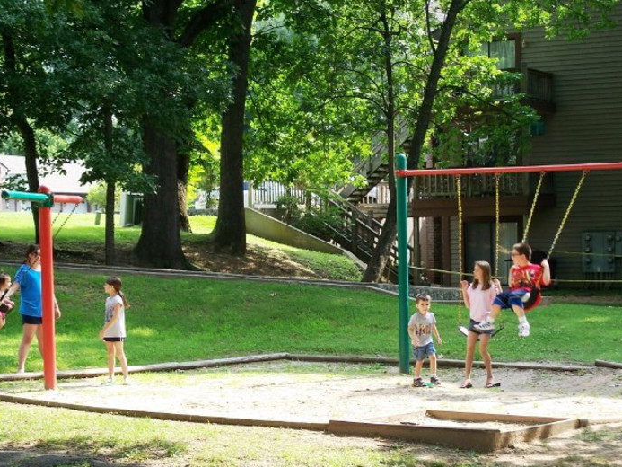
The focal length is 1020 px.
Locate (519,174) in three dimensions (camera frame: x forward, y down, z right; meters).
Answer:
(33.42, -1.92, 6.81)

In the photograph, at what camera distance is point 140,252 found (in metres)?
27.8

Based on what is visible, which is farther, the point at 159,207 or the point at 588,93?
the point at 588,93

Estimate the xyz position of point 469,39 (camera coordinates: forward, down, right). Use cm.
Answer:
(3145, -595, 489)

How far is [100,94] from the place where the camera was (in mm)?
21764

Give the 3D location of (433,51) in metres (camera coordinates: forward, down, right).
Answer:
(30.40, -5.40, 3.63)

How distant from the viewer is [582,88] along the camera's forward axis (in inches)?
1345

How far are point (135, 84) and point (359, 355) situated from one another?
8.84 m

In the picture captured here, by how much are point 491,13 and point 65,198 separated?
18878 mm

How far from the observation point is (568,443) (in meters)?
9.27

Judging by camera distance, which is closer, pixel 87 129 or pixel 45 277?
pixel 45 277

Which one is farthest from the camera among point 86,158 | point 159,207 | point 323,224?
point 323,224

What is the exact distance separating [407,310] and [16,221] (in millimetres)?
25963

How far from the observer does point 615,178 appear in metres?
33.7

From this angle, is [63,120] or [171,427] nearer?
[171,427]

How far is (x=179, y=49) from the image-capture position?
81.8 feet

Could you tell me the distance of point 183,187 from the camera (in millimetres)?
36562

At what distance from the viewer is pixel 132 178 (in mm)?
22902

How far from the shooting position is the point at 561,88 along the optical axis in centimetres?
3457

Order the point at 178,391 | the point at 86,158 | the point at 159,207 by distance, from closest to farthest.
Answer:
1. the point at 178,391
2. the point at 86,158
3. the point at 159,207

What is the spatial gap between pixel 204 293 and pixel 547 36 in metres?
15.0

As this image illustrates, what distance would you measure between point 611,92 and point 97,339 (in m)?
21.9

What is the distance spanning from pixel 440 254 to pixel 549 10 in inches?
457
